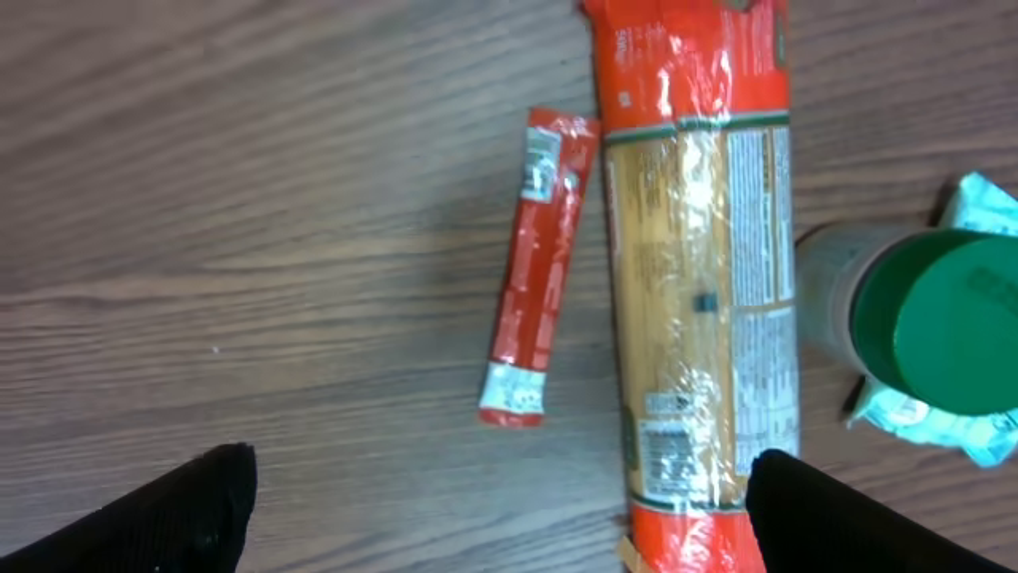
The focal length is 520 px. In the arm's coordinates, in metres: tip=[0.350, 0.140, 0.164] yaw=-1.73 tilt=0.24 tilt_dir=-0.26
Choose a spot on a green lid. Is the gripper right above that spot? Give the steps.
Green lid: at (939, 333)
Spot straight below the gripper: (498, 292)
Error right in the image ≈ 0.154 m
Error up in the image ≈ 0.002 m
Image right, in the arm's axes = (cos(yaw), sin(yaw)) = (cos(-1.73), sin(-1.73)) = (-0.159, -0.987)
Image up, in the arm's axes = (-sin(yaw), cos(yaw)) = (0.987, -0.159)
Move = error right · image right + error up · image up = 0.154 · (-0.159, -0.987) + 0.002 · (0.987, -0.159) = (-0.023, -0.152) m
Goal = tip + move = (0.350, 0.140) + (-0.023, -0.152) = (0.327, -0.012) m
Distance to move = √((-0.023)² + (-0.152)²) = 0.154 m
Lined up (within 0.02 m)? 0.154 ≥ 0.02, so no
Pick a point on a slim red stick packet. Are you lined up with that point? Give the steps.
Slim red stick packet: at (533, 287)
Spot straight below the gripper: (498, 292)
Error right in the image ≈ 0.018 m
Error up in the image ≈ 0.004 m
Image right, in the arm's axes = (cos(yaw), sin(yaw)) = (cos(-1.73), sin(-1.73)) = (-0.159, -0.987)
Image up, in the arm's axes = (-sin(yaw), cos(yaw)) = (0.987, -0.159)
Move = error right · image right + error up · image up = 0.018 · (-0.159, -0.987) + 0.004 · (0.987, -0.159) = (0.001, -0.018) m
Goal = tip + move = (0.350, 0.140) + (0.001, -0.018) = (0.351, 0.122) m
Distance to move = √(0.001² + (-0.018)²) = 0.018 m
Lined up (within 0.02 m)? 0.018 < 0.02, so yes
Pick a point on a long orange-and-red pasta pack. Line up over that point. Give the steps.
Long orange-and-red pasta pack: at (699, 272)
Spot straight below the gripper: (498, 292)
Error right in the image ≈ 0.088 m
Error up in the image ≈ 0.015 m
Image right, in the arm's axes = (cos(yaw), sin(yaw)) = (cos(-1.73), sin(-1.73)) = (-0.159, -0.987)
Image up, in the arm's axes = (-sin(yaw), cos(yaw)) = (0.987, -0.159)
Move = error right · image right + error up · image up = 0.088 · (-0.159, -0.987) + 0.015 · (0.987, -0.159) = (0.001, -0.089) m
Goal = tip + move = (0.350, 0.140) + (0.001, -0.089) = (0.351, 0.051) m
Distance to move = √(0.001² + (-0.089)²) = 0.089 m
Lined up already (within 0.02 m)? 0.089 ≥ 0.02, so no
